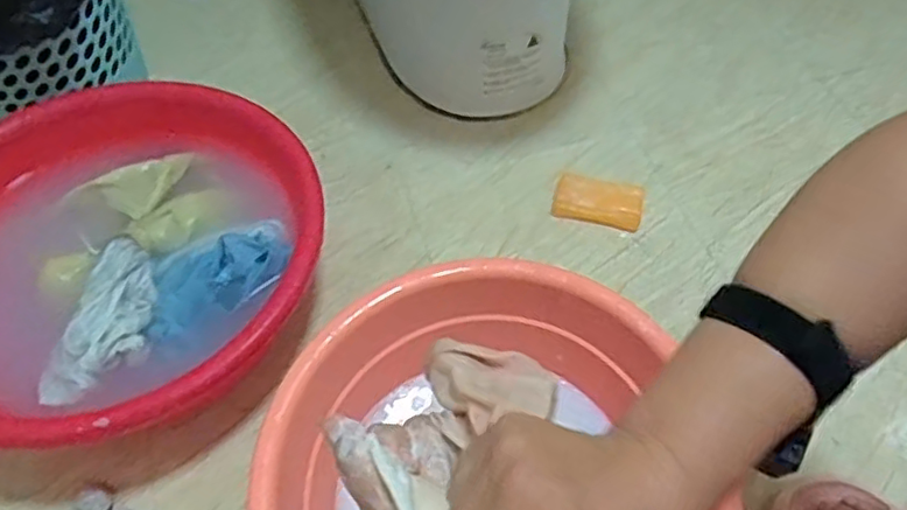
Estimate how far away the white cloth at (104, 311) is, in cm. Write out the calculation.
Opposite edges: (133, 239), (55, 408)
Physical span ≈ 16.1 cm
Apparent span = √((133 - 55)² + (408 - 239)²) = 186 px
Focal length ≈ 680 px
Distance = focal length × physical span / apparent span = 680 × 16.1 / 186 = 58.9 cm
